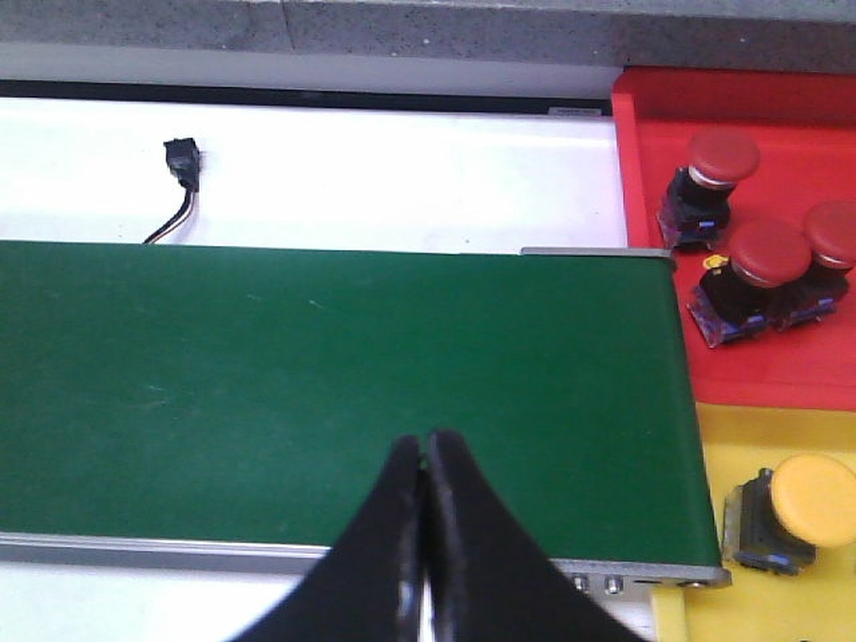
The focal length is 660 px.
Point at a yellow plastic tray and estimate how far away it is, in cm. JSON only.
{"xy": [768, 607], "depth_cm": 31.2}
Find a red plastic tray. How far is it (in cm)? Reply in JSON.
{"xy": [797, 114], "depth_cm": 45.5}
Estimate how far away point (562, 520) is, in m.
0.27
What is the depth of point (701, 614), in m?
0.31
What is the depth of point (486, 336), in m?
0.32
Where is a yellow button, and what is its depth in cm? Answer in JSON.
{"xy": [812, 487], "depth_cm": 26.7}
